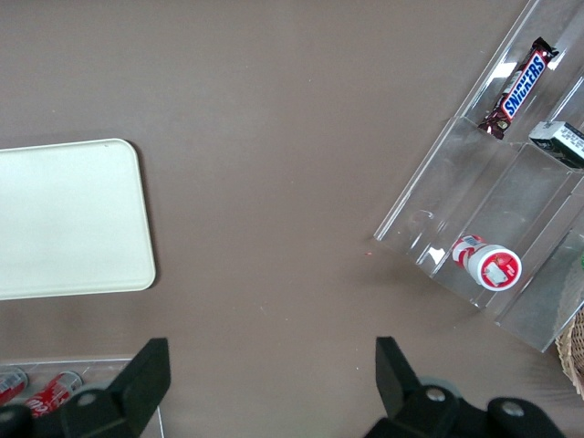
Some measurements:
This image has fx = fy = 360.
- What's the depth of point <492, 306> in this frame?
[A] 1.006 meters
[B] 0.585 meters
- B
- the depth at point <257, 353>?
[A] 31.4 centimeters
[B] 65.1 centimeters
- B
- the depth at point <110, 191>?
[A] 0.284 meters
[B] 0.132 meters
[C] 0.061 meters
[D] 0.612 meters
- D
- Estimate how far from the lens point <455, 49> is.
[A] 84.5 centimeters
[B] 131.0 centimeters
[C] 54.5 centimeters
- C
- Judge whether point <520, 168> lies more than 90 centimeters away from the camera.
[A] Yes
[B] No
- B
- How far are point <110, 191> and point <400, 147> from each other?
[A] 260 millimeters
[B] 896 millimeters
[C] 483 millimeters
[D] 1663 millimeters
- C
